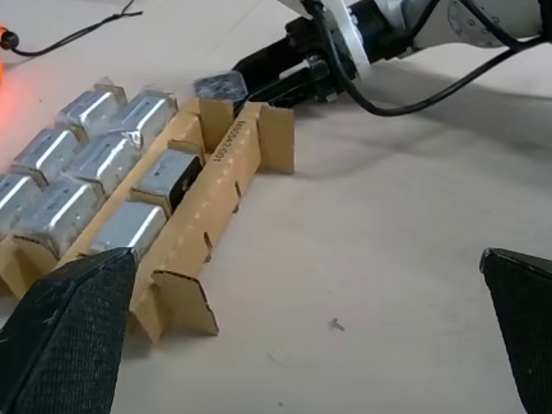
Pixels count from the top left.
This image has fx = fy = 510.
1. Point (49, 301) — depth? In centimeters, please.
7.2
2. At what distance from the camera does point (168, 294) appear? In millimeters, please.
246
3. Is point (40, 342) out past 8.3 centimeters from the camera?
no
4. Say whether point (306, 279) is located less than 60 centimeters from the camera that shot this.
yes
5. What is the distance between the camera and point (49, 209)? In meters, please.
0.270
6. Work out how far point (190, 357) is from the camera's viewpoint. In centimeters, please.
25.3
